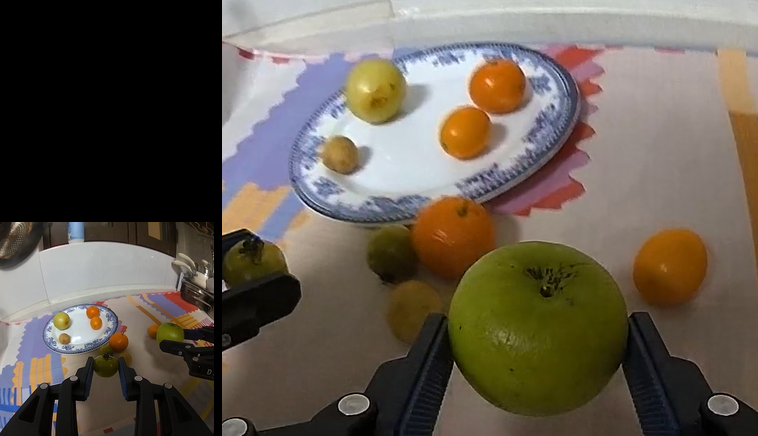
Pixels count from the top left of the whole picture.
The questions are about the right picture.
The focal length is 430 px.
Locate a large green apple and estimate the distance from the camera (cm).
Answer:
[538, 328], 9.4 cm

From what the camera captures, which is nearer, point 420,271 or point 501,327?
point 501,327

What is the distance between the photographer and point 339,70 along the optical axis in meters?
0.41

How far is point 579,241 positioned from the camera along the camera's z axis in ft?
0.72

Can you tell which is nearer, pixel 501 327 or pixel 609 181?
pixel 501 327

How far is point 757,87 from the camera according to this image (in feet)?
0.92

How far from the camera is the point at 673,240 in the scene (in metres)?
0.17

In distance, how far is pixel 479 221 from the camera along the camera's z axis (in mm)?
201

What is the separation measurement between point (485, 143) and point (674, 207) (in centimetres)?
12.2

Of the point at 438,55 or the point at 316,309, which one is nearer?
the point at 316,309

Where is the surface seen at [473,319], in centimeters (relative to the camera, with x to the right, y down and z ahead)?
(-0.4, 2.5, 10.3)

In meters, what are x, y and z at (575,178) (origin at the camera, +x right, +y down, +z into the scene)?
(0.050, -0.023, 0.250)

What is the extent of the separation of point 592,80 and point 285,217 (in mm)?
252

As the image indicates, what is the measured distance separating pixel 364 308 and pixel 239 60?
1.275ft

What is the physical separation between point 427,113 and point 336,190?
3.86 inches

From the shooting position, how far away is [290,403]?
182 millimetres

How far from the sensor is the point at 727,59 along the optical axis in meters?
0.30

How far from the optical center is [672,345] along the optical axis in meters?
0.17
